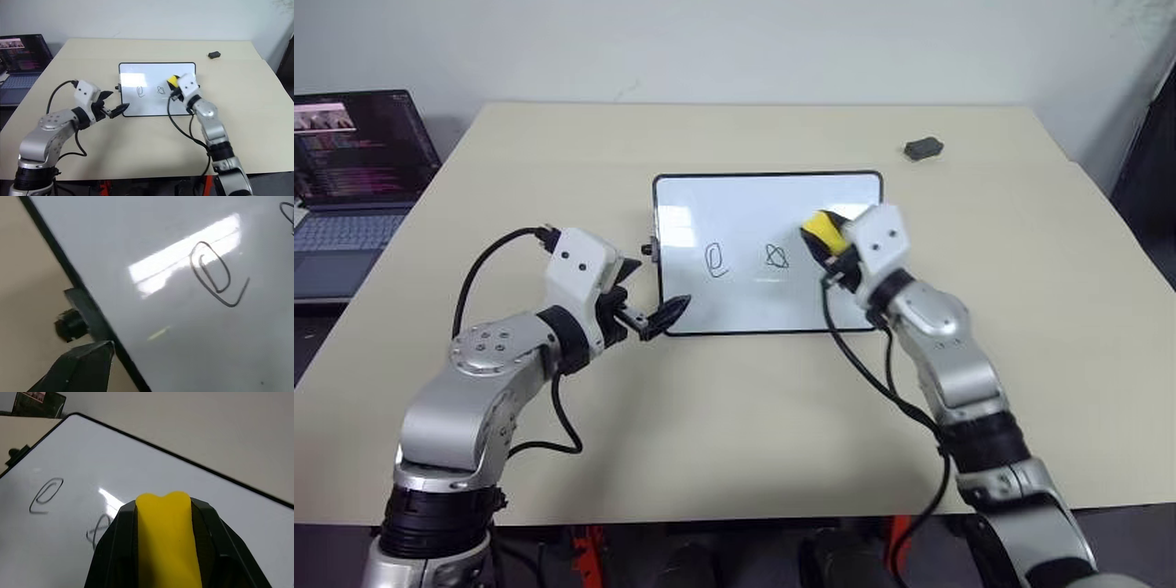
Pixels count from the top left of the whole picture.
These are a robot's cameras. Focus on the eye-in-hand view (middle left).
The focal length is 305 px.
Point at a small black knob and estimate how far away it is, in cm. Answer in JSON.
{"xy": [68, 326], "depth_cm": 13.3}
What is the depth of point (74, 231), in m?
0.14
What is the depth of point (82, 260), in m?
0.14
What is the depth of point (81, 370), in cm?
7.5
